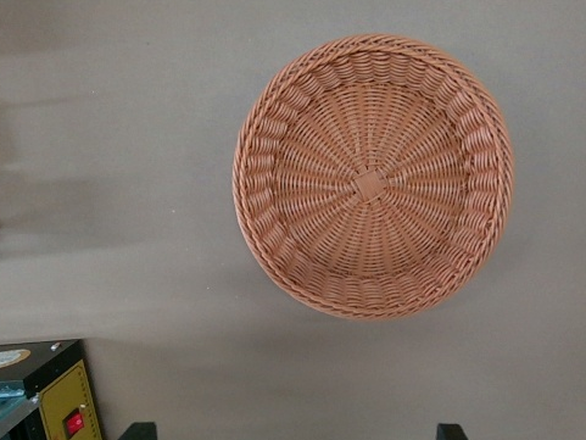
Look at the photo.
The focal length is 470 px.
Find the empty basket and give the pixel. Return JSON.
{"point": [373, 189]}
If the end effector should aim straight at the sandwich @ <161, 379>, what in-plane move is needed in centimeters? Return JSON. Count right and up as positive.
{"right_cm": null, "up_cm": null}
